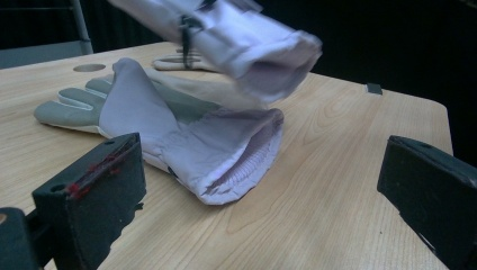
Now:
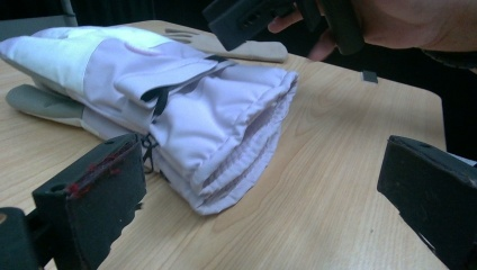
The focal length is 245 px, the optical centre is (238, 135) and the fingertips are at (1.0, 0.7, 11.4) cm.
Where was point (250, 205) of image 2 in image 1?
[261, 209]
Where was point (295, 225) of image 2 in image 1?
[305, 227]
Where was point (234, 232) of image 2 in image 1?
[246, 233]
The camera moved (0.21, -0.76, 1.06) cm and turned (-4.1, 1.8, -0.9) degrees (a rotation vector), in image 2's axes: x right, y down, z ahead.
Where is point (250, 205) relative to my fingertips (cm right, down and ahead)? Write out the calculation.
Match in image 1: (261, 209)
Lens distortion: small
With the camera's turn undone = (261, 209) rotated by (4.1, -1.8, 0.9) degrees = (252, 190)
Shift in y = 190 - 205 = -15 px
Pixels from centre = 190 - 135 = 55 px
Depth = (focal length * move down - pixels from centre * move ahead) / shift = (245 * (-0.76) - 55 * 1.06) / (-15) = (-186.2 - 58.3) / (-15) = -244.5 / (-15) = 16.3 cm
Right of the camera = (x - centre x) * depth / focal length = (250 - 238) * 16.3 / 245 = 0.8 cm
Down from the camera = (y - centre y) * depth / focal length = (205 - 135) * 16.3 / 245 = 4.7 cm
From the fingertips = (right, down, depth) - fingertips = (0.8, 4.7, 16.3) - (1.0, 0.7, 11.4) = (-0.2, 4.0, 4.9) cm
Between the fingers? no
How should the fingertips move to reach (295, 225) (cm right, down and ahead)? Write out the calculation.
Match in image 1: (305, 227)
Lens distortion: small
With the camera's turn undone = (305, 227) rotated by (4.1, -1.8, 0.9) degrees = (294, 208)
Shift in y = 208 - 225 = -17 px
Pixels from centre = 208 - 135 = 73 px
Depth = (focal length * move down - pixels from centre * move ahead) / shift = (245 * (-0.76) - 73 * 1.06) / (-17) = (-186.2 - 77.38) / (-17) = -263.58 / (-17) = 15.5 cm
Right of the camera = (x - centre x) * depth / focal length = (295 - 238) * 15.5 / 245 = 3.6 cm
Down from the camera = (y - centre y) * depth / focal length = (225 - 135) * 15.5 / 245 = 5.7 cm
From the fingertips = (right, down, depth) - fingertips = (3.6, 5.7, 15.5) - (1.0, 0.7, 11.4) = (2.6, 5.0, 4.1) cm
Between the fingers? no
